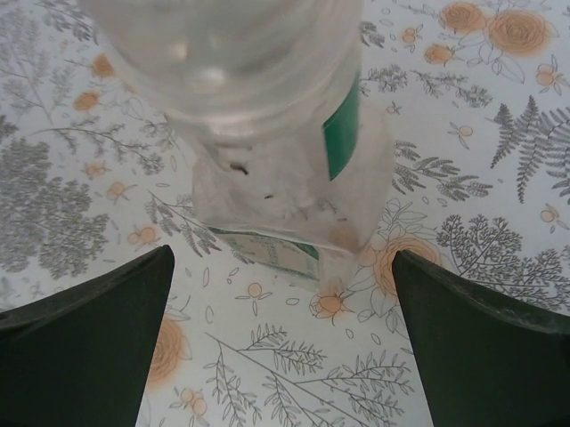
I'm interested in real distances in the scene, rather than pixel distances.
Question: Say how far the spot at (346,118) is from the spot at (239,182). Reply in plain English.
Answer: Approximately 0.026m.

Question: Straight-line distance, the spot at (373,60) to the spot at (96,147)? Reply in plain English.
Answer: Somewhere around 0.230m.

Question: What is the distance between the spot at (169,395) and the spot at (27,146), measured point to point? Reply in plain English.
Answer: Close to 0.238m.

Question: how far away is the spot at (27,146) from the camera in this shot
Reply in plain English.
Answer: About 0.294m from the camera.

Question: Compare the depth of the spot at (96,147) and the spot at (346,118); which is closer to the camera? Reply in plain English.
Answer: The spot at (346,118) is closest.

